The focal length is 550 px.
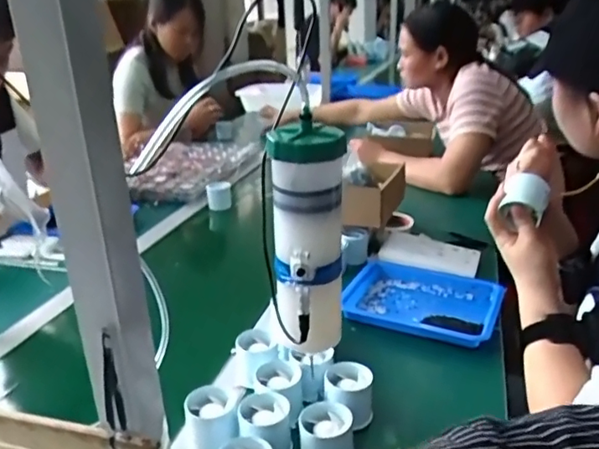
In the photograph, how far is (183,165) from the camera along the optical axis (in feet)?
5.03

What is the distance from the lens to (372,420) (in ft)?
1.97

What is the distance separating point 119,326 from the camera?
41.8 centimetres

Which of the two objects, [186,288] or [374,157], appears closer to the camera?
[186,288]

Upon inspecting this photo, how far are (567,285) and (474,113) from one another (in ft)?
2.40

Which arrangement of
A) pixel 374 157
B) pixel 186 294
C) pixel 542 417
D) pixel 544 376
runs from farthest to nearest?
pixel 374 157 → pixel 186 294 → pixel 544 376 → pixel 542 417

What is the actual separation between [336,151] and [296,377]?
299 mm

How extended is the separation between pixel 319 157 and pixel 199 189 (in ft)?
3.19

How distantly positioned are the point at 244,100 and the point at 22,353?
1.54 m

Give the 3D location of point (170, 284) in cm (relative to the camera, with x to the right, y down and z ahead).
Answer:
(-30.0, 13.9, 128.6)

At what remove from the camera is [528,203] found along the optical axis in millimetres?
687

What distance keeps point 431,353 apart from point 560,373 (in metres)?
0.19

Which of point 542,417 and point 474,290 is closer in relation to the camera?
point 542,417

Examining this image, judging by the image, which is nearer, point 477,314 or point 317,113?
point 477,314

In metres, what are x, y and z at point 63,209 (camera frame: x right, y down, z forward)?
(-0.164, -0.010, 0.385)

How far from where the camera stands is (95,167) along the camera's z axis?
371 mm

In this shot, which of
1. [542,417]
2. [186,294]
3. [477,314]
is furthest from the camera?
[186,294]

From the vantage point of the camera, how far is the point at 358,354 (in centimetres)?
76.6

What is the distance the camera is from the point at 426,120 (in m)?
1.94

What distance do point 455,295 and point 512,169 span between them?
0.24m

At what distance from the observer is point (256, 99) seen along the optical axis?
2.45 m

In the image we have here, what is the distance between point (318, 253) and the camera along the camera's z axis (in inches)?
17.18

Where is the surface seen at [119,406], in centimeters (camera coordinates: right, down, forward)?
(-14.2, 14.3, 43.7)
